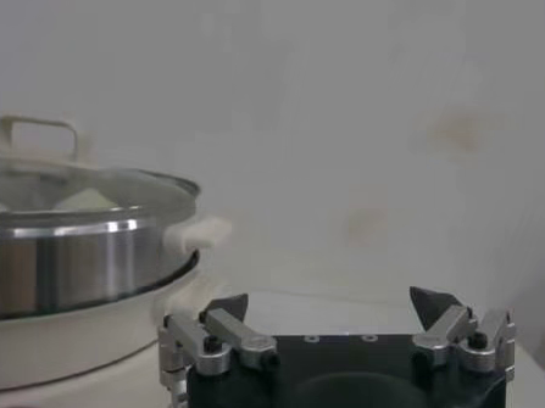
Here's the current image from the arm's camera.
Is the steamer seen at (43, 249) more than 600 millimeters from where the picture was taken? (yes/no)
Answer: no
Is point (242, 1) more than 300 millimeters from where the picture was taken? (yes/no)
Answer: yes
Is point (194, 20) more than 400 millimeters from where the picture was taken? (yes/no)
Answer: yes
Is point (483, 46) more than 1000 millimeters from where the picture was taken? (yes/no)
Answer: no
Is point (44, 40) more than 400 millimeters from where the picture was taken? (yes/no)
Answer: yes
